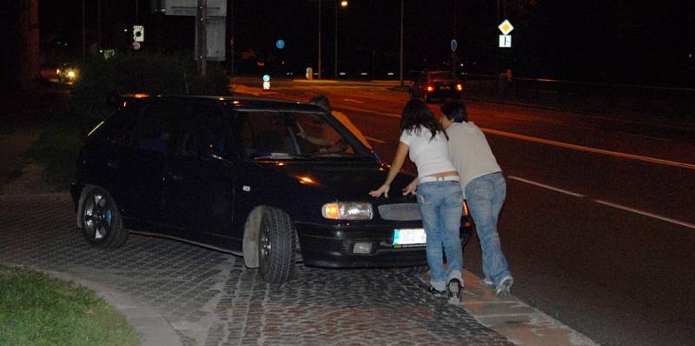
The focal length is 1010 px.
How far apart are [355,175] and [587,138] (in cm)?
1677

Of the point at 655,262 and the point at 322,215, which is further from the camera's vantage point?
the point at 655,262

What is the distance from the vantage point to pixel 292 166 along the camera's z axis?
8.58 meters

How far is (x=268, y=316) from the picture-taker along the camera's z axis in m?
7.30

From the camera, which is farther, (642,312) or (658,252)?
(658,252)

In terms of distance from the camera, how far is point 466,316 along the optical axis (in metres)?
7.47

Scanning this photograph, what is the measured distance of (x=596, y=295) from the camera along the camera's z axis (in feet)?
27.6

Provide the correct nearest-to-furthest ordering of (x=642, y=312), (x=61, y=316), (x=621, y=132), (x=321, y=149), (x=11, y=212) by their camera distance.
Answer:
(x=61, y=316) < (x=642, y=312) < (x=321, y=149) < (x=11, y=212) < (x=621, y=132)

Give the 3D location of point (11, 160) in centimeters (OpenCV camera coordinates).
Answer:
(-621, -23, 1859)

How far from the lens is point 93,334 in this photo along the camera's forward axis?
244 inches

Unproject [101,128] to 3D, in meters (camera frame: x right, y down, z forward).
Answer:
(-2.54, -0.46, 10.35)

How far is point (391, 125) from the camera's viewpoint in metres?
27.8

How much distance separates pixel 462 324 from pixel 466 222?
1420 millimetres

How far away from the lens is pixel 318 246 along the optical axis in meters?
7.89

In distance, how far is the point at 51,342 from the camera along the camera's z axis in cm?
591

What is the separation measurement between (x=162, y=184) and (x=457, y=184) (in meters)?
2.95

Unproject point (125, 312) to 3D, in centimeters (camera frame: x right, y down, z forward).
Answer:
(-156, 98, 705)

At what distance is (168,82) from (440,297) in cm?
1360

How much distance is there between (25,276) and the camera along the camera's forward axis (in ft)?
26.2

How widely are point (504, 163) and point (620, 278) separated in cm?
969

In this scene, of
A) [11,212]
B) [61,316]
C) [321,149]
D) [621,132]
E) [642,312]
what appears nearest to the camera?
[61,316]

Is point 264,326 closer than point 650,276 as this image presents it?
Yes

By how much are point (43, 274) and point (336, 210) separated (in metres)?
2.48
